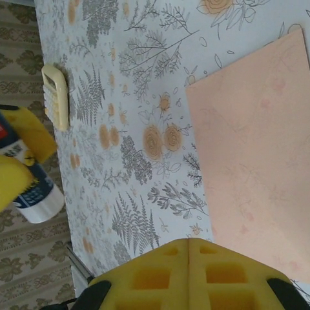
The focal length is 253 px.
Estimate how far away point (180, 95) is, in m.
0.245
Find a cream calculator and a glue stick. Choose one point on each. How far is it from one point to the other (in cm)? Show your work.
Cream calculator: at (55, 97), depth ≈ 52.1 cm
Glue stick: at (32, 190), depth ≈ 14.5 cm
Offset across the image ≈ 22.9 cm
Depth offset = 52.1 − 14.5 = 37.6 cm
Straight-line distance = √(offset across the image² + depth offset²) = √(22.9² + 37.6²) = 44.0 cm
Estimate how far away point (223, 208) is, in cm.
21.8
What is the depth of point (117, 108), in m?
0.357
